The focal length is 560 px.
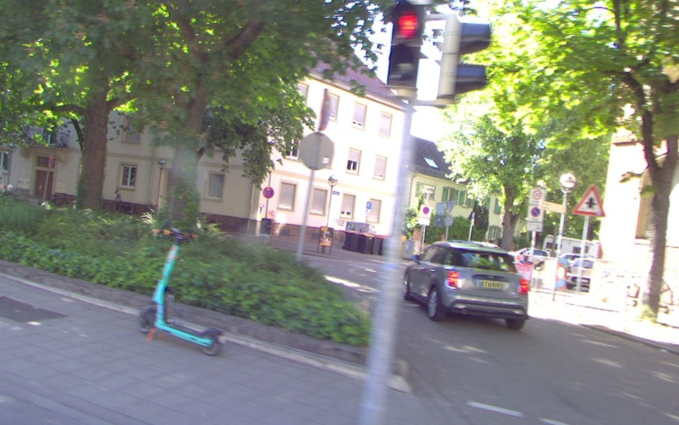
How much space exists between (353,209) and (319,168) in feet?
98.6

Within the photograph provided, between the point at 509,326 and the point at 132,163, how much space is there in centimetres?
3189

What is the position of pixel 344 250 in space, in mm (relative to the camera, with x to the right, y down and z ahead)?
(265, 2062, 31069)

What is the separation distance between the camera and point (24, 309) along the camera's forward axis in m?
6.74

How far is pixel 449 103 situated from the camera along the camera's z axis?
13.0 feet

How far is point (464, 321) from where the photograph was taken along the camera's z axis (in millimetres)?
10724

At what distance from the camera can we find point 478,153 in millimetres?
41400

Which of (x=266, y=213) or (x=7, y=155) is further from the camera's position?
(x=7, y=155)

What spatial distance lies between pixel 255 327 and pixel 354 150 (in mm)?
33012

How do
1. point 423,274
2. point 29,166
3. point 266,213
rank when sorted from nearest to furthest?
1. point 423,274
2. point 266,213
3. point 29,166

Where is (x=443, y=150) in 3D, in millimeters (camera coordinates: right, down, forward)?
(8730, -4990, 48338)

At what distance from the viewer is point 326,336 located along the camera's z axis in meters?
6.37

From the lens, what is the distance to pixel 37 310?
682 cm

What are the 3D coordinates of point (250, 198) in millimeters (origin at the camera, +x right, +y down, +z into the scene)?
(-5415, -807, 33905)

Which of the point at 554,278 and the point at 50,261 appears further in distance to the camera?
the point at 554,278

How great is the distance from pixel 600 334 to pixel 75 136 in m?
36.0

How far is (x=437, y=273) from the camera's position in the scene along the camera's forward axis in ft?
33.9

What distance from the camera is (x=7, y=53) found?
24.6ft

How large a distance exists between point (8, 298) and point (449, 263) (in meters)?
7.06

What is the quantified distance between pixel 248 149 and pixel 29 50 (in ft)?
69.9

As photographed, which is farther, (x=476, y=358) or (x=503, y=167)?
(x=503, y=167)

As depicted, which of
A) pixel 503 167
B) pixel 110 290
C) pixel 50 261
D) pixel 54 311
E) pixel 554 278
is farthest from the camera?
pixel 503 167

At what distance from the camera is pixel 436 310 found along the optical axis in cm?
1016
